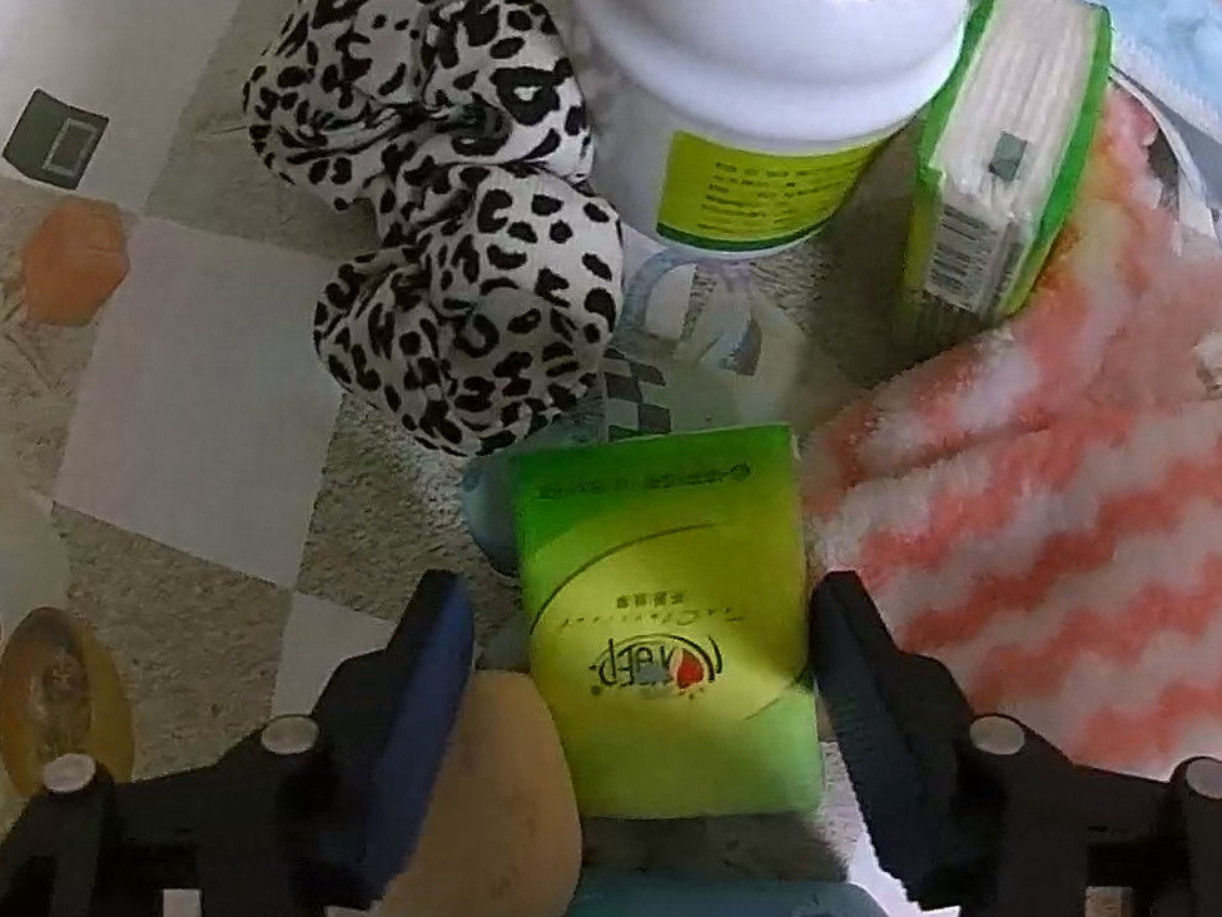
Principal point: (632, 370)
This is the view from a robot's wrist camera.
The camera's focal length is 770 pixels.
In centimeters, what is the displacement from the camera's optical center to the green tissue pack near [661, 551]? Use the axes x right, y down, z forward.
(0.4, 2.5, 11.7)
